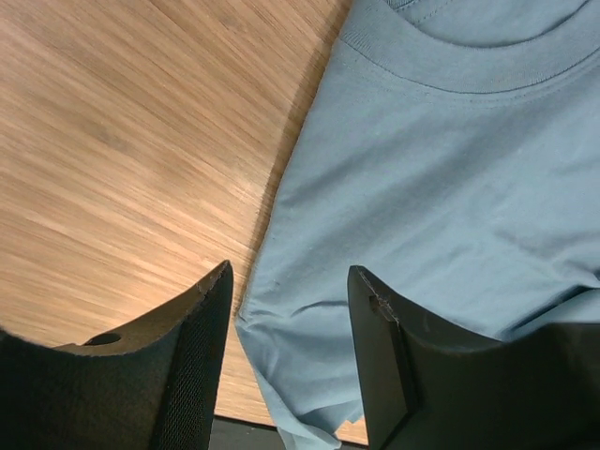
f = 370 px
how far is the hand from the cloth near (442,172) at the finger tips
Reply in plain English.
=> From the end effector fingertips to the cloth near (442,172) it is 12.1 cm.
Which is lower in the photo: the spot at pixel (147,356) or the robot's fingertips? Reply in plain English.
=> The spot at pixel (147,356) is lower in the photo.
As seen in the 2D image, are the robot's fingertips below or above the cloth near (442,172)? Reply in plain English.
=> In the 2D image, the robot's fingertips are below the cloth near (442,172).
